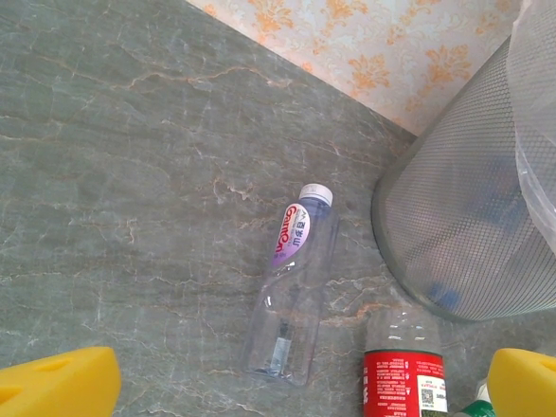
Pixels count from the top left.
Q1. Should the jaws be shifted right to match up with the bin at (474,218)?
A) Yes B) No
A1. A)

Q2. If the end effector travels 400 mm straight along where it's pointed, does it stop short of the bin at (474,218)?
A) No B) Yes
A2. A)

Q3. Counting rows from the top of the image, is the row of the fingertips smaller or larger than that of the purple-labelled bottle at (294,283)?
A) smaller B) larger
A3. B)

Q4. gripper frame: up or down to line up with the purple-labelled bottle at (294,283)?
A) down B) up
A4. A)

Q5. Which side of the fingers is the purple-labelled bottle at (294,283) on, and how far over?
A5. left by 9 mm

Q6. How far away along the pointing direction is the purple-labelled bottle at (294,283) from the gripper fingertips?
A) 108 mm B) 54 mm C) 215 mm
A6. C)

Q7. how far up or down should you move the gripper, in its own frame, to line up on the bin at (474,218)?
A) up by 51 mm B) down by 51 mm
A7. B)

